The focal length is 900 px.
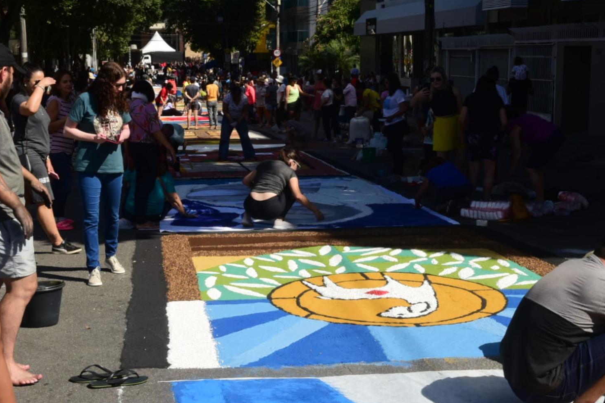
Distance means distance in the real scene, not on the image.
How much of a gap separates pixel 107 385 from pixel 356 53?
50.8 meters

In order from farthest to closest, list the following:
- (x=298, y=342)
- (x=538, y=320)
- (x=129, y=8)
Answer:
(x=129, y=8)
(x=298, y=342)
(x=538, y=320)

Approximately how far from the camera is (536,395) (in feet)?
15.3

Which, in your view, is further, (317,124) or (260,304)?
(317,124)

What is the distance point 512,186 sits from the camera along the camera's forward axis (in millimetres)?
12626

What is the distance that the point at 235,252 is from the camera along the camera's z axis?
9.30m

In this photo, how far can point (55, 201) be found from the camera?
402 inches

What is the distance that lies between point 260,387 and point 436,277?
325 centimetres

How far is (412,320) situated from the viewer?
6748 millimetres

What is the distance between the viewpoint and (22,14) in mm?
31584

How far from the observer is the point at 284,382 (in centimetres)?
536

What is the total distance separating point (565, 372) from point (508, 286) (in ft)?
10.7

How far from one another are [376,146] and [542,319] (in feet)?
44.6

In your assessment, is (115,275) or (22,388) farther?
(115,275)

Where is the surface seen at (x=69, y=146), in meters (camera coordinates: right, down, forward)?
(-2.56, -0.60, 9.89)

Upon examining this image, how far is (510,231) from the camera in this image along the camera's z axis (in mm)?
10388

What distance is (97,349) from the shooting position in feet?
19.6

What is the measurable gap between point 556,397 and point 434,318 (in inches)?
86.3

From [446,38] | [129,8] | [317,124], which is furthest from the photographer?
[129,8]

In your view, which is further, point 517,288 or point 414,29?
point 414,29

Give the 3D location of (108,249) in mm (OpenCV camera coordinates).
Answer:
(-1738, 432, 8078)

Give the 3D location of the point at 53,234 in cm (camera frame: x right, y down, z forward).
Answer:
(-236, 32, 851)

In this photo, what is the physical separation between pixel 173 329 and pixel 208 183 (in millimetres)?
8590
